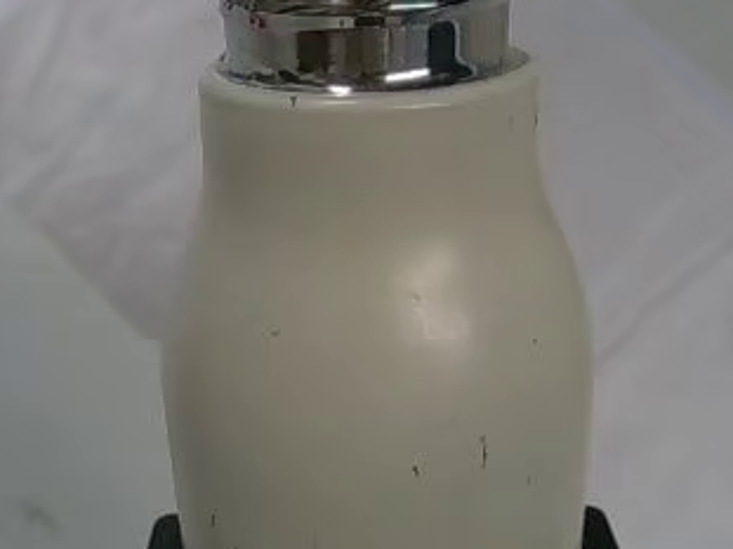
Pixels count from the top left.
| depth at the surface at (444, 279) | 119 millimeters |
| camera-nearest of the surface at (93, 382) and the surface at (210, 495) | the surface at (210, 495) |
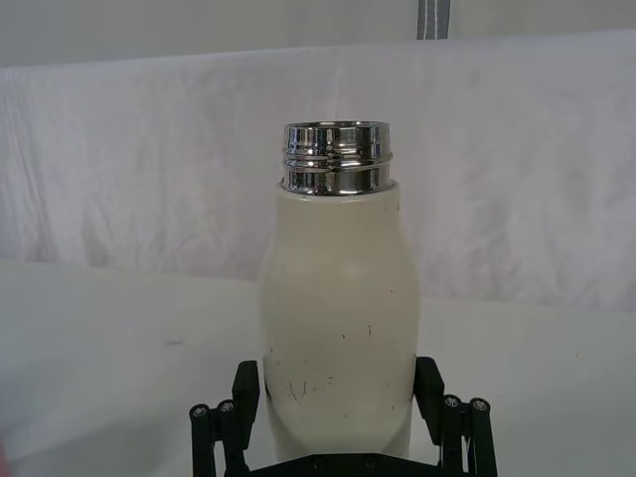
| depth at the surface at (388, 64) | 479 millimeters |
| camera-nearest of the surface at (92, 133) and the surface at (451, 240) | the surface at (451, 240) |
